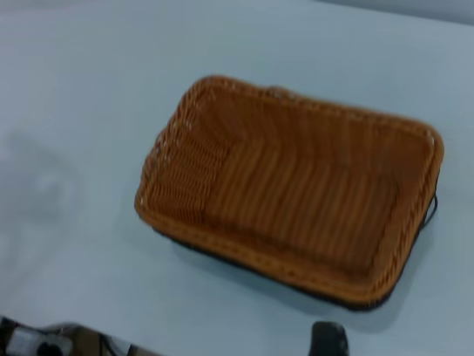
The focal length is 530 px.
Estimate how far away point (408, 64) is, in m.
0.749
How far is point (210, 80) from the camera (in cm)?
62.5
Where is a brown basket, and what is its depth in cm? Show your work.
Location: (307, 191)
Opposite edges: (161, 133), (419, 227)
Size in the image = √((419 − 161)² + (227 − 133)²) = 275 px
Real size ≈ 30.7 cm
Depth = focal length × real size ÷ size in the image = 530 × 30.7 ÷ 275 = 59.2 cm
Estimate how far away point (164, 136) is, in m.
0.613
